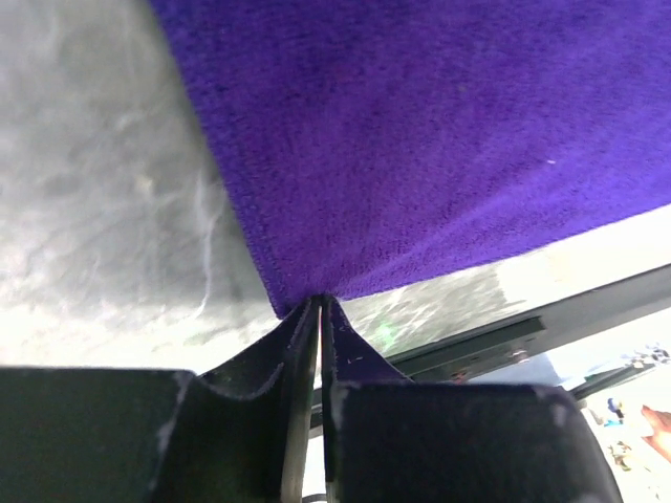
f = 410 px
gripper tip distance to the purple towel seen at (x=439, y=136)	7.6 cm
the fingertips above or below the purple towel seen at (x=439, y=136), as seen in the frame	below
